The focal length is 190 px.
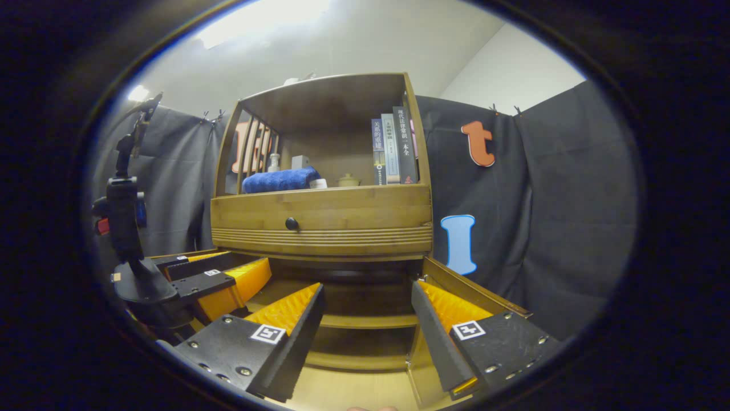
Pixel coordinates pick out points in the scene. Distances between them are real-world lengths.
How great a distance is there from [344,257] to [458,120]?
2.955 feet

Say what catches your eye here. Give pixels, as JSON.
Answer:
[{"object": "plain white ceiling", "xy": [353, 45]}]

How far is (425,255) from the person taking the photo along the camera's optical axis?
0.324 m

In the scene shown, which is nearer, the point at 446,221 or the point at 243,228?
the point at 243,228

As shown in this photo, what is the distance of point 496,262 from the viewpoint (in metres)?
0.685

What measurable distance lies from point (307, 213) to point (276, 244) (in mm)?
96

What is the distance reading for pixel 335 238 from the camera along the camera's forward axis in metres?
0.325

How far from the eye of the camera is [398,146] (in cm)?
45.1

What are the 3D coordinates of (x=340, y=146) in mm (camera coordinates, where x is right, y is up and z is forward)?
(-102, 294, 706)

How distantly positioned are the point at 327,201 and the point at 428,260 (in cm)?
22.6

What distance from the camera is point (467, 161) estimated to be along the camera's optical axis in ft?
2.373

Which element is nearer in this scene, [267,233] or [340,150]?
[267,233]

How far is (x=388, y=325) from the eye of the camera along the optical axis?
37.5 cm

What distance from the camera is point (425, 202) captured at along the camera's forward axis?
32.3 centimetres

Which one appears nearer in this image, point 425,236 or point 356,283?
point 425,236

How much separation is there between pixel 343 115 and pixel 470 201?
67.4 cm

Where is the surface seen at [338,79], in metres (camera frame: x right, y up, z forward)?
(-0.082, 0.451, 0.414)

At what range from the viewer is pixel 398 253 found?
1.076 ft
